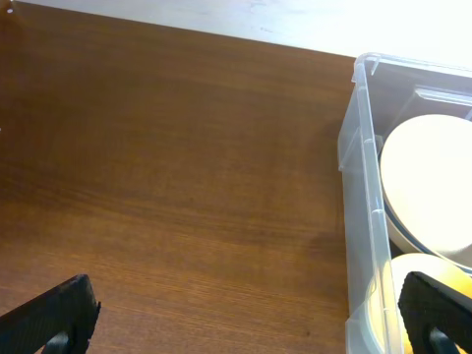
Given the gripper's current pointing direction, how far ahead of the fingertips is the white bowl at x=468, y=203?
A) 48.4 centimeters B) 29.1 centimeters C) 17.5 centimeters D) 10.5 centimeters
B
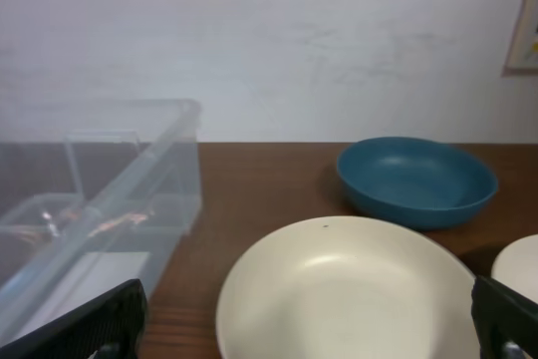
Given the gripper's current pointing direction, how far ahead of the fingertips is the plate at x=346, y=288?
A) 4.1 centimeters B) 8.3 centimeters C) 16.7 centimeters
C
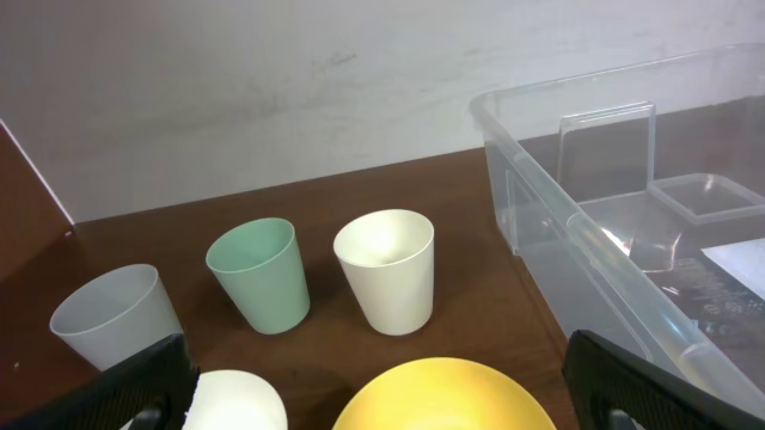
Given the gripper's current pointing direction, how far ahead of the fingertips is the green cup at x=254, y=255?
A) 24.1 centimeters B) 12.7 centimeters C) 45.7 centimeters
A
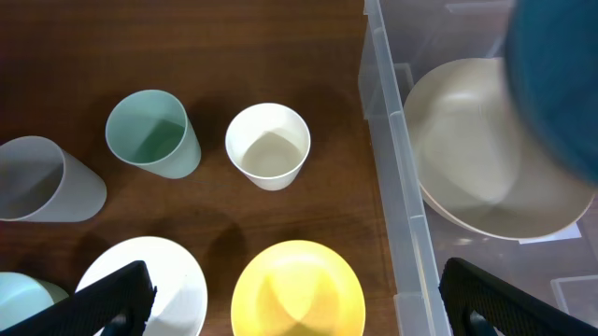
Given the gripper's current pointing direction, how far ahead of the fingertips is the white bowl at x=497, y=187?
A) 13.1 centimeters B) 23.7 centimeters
B
